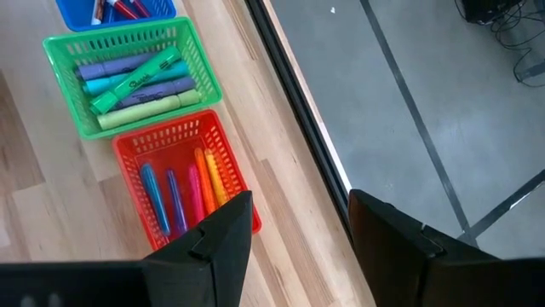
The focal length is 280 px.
Please report the distance between the lens and the spot at pixel (126, 209). Give it in millimeters. A rough figure will do.
Around 320 mm.
Please report the distance between the lens and the spot at pixel (386, 192). Give it in millimeters. A rough figure will do.
Around 1544 mm.
Please report the distance between the lens and the spot at pixel (404, 55). Give it in millimeters. A rough figure will do.
Around 1840 mm.
Please report the distance between the lens and the spot at pixel (384, 275). Give it in millimeters. A rough figure will do.
Around 78 mm.
Please report the distance between the lens and the spot at pixel (6, 146). Give it in millimeters. A rough figure will do.
Around 289 mm.
Please report the distance between the lens and the spot at pixel (343, 223). Give it in millimeters. A rough figure will do.
Around 421 mm.
Find the distance between the spot at pixel (404, 55) and the spot at pixel (343, 223). Give it in millimeters. A rough figure will do.
Looks like 1777 mm.
